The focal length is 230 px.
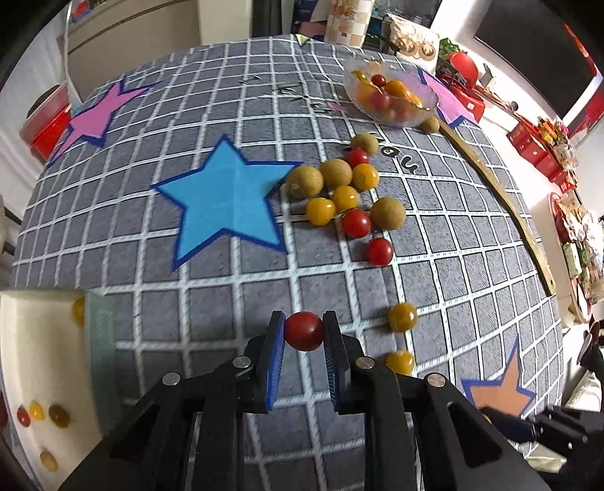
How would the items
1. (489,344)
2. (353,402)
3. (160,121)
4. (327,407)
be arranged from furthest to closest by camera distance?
(160,121)
(489,344)
(327,407)
(353,402)

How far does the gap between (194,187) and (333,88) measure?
0.23 meters

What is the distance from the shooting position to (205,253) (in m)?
0.16

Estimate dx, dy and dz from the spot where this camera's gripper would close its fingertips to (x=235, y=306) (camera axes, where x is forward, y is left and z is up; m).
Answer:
(0.019, 0.046, 0.002)

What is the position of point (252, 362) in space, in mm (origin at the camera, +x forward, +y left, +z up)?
(81, 20, -40)

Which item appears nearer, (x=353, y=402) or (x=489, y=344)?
(x=353, y=402)

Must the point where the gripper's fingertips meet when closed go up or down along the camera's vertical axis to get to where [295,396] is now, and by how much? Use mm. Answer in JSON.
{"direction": "down", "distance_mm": 55}

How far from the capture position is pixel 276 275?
0.16 m

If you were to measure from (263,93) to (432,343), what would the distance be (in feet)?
1.05

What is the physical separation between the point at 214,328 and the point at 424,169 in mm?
250

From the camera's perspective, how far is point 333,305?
0.16 meters

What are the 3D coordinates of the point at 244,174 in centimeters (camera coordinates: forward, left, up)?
(18.7, 5.2, 7.1)

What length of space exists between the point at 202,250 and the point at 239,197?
52mm

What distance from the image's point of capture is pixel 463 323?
0.16m

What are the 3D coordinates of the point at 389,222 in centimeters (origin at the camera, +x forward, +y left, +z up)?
(16.7, -6.5, 2.7)

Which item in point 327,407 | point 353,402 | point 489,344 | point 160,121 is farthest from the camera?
point 160,121

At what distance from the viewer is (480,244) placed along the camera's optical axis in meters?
0.20

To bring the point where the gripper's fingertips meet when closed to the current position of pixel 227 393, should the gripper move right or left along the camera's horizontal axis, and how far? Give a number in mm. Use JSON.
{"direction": "left", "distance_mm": 24}

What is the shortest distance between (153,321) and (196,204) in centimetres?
9.8

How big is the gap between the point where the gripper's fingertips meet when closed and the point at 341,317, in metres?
0.04

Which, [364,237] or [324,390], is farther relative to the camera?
[364,237]

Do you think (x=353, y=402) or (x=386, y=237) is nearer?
(x=353, y=402)

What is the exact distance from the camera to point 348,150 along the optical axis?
0.21 m

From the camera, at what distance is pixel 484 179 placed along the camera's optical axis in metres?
0.23

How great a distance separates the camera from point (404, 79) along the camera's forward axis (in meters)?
0.24

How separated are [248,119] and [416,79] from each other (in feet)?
0.80

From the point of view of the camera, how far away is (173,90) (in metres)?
0.23
